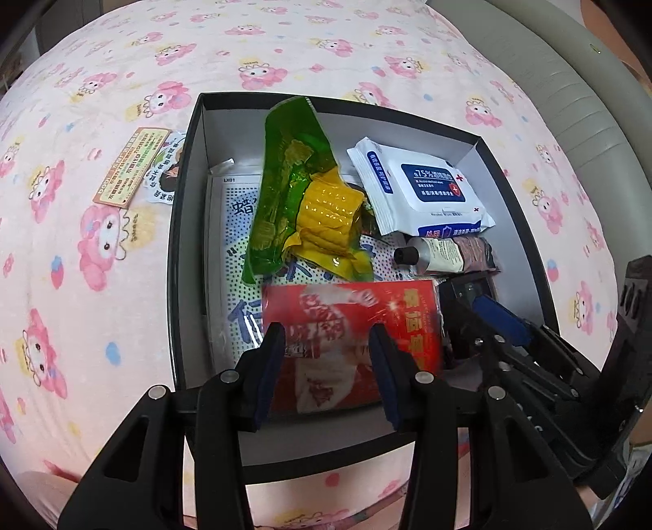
[request] does the small sticker at (166, 171) sit closer to the lens than the red coffee packet at (350, 310) does
[reply] No.
[request] Estimate the true distance between the spot at pixel (284, 140) and the white wipes pack at (424, 191).
[reply] Around 13.5 centimeters.
[request] Between the green corn bag at (301, 204) and the tube at (440, 254), which is at greater depth?
[reply] That would be the tube.
[request] How far back from the lens is the tan card at (130, 166)?
[reply] It's roughly 19.2 centimeters from the lens.
[request] What distance is the printed sheet at (232, 253) from the camera at?
[reply] 17.6 centimeters from the camera.
[request] depth of the spot at pixel (284, 140)
[reply] 13.5 centimeters.
[request] depth from camera for the white wipes pack at (424, 191)
[reply] 20.6 centimeters, roughly.
